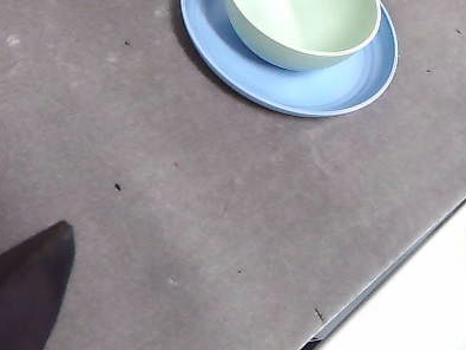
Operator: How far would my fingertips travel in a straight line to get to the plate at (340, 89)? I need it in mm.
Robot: 348
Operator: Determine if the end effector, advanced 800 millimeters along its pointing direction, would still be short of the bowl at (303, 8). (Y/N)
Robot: N
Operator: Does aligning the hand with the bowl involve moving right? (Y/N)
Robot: Y
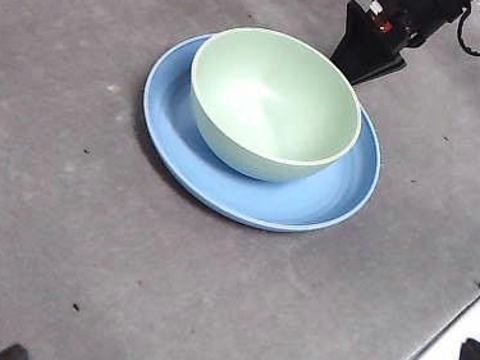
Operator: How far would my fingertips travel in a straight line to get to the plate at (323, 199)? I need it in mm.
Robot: 350
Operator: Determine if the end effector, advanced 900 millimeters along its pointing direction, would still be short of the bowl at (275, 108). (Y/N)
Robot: N
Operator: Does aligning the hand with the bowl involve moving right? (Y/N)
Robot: Y
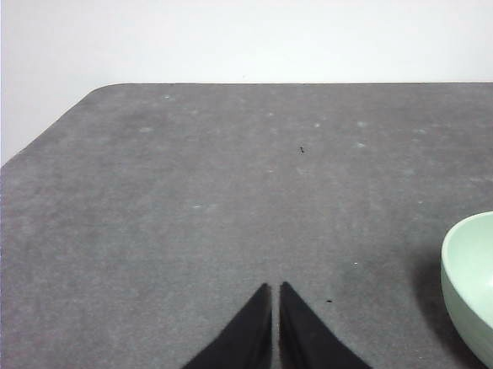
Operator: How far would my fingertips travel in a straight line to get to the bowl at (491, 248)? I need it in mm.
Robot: 215
